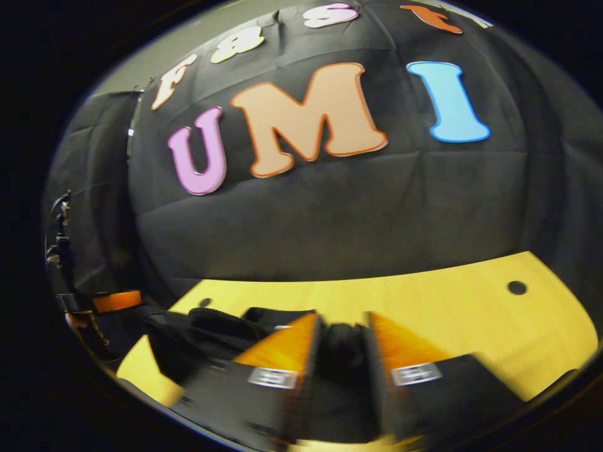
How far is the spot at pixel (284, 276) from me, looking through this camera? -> 62.8 centimetres
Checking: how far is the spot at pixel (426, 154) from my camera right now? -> 39.4 centimetres
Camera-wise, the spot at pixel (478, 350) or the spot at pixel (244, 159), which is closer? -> the spot at pixel (478, 350)
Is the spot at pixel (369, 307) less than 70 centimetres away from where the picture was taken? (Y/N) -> Y
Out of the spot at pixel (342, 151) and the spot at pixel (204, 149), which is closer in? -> the spot at pixel (342, 151)
